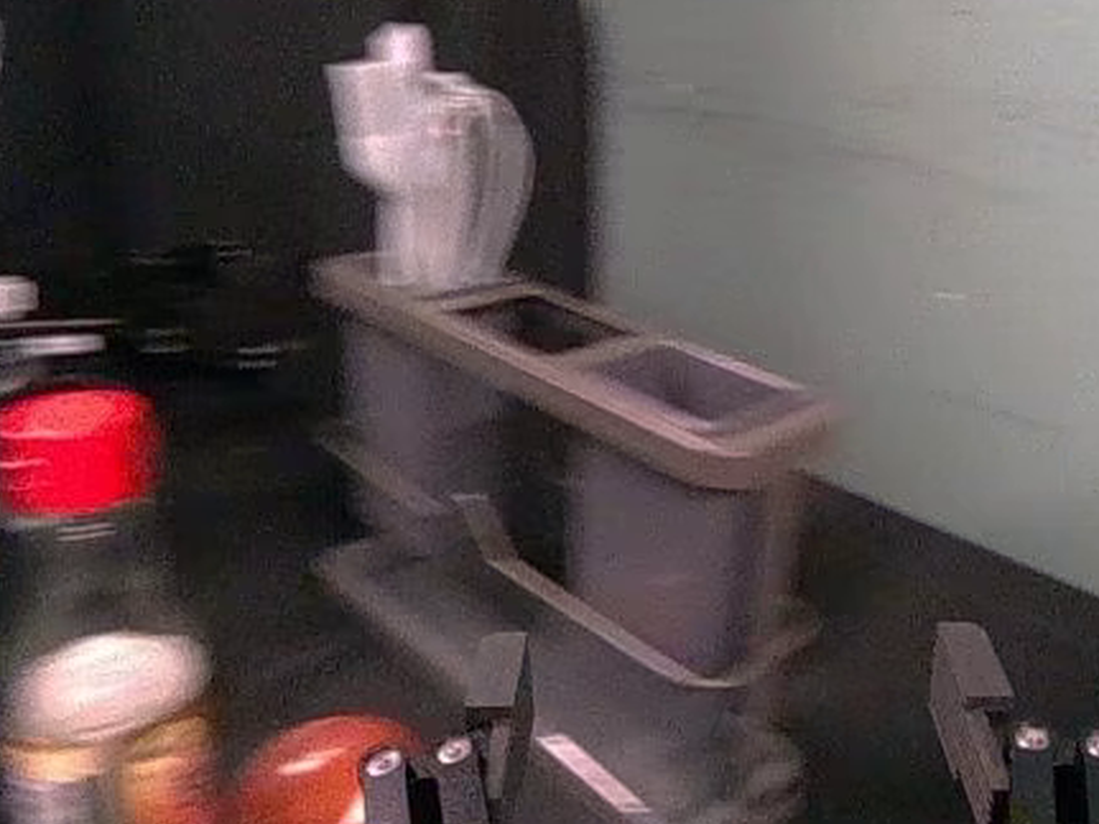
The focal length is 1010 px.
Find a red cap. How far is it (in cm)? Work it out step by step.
Pixel: (72, 452)
Opposite edges: (73, 391), (73, 514)
Size in the image = 514 - 391 = 123 px
Real size: about 3.3 cm
Distance = focal length * real size / size in the image = 1010 * 3.3 / 123 = 27.1 cm
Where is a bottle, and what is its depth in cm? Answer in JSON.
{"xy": [108, 664], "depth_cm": 27.0}
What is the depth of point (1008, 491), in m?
0.872
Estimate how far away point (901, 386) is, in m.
0.921
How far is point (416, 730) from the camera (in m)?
0.395
